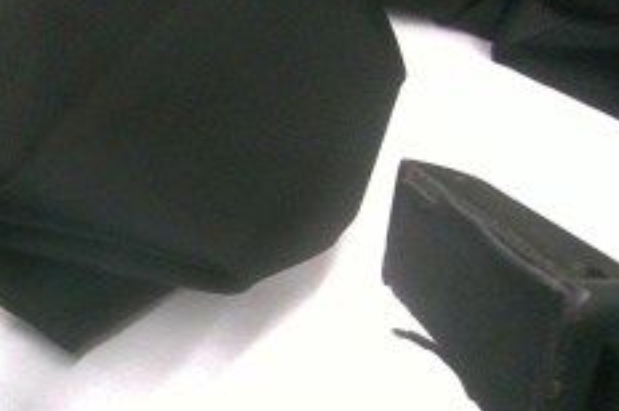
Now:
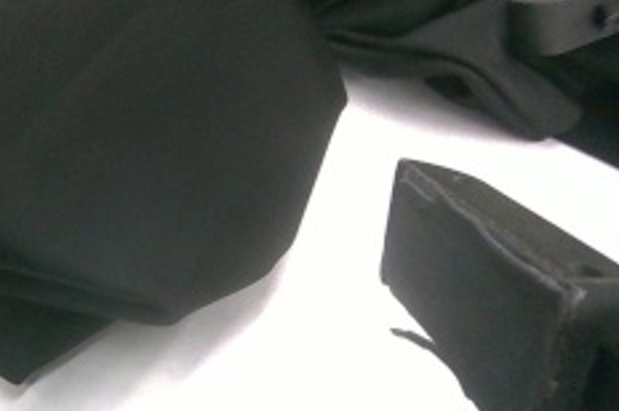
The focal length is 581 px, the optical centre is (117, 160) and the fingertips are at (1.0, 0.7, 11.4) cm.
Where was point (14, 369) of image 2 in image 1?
[70, 336]
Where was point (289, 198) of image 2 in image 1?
[353, 168]
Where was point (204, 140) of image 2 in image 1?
[268, 105]
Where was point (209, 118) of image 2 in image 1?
[273, 84]
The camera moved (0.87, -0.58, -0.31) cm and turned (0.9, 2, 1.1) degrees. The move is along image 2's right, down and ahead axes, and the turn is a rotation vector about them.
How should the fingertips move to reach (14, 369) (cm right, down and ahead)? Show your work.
Match in image 1: (70, 336)
Lens distortion: small
With the camera's turn undone = (70, 336) rotated by (-0.9, -2, -1.1) degrees = (53, 348)
Parallax in x = 53 − 14 = 39 px
Pixels from centre = 53 − 117 = -64 px
Depth = (focal length × move right − pixels from centre × move ahead) ÷ parallax = (581 × 0.87 − (-64) × (-0.31)) ÷ 39 = (505.47 − 19.84) ÷ 39 = 485.63 ÷ 39 = 12.5 cm
Right of the camera = (x − centre x) × depth ÷ focal length = (14 − 117) × 12.5 ÷ 581 = -2.2 cm
Down from the camera = (y − centre y) × depth ÷ focal length = (369 − 160) × 12.5 ÷ 581 = 4.5 cm
From the fingertips = (right, down, depth) − fingertips = (-2.2, 4.5, 12.5) − (1.0, 0.7, 11.4) = (-3.2, 3.8, 1.1) cm
Would closing now pinch that exact spot? no
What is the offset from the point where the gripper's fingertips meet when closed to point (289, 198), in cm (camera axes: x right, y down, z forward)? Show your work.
Match in image 1: (353, 168)
Lens distortion: small
With the camera's turn undone = (353, 168) rotated by (-0.9, -2, -1.1) degrees = (330, 173)
Parallax in x = 330 − 289 = 41 px
Pixels from centre = 330 − 117 = 213 px
Depth = (focal length × move right − pixels from centre × move ahead) ÷ parallax = (581 × 0.87 − 213 × (-0.31)) ÷ 41 = (505.47 − (-66.03)) ÷ 41 = 571.5 ÷ 41 = 13.9 cm
Right of the camera = (x − centre x) × depth ÷ focal length = (289 − 117) × 13.9 ÷ 581 = 4.1 cm
Down from the camera = (y − centre y) × depth ÷ focal length = (198 − 160) × 13.9 ÷ 581 = 0.9 cm
From the fingertips = (right, down, depth) − fingertips = (4.1, 0.9, 13.9) − (1.0, 0.7, 11.4) = (3.1, 0.2, 2.5) cm
Would closing now pinch that exact spot? no
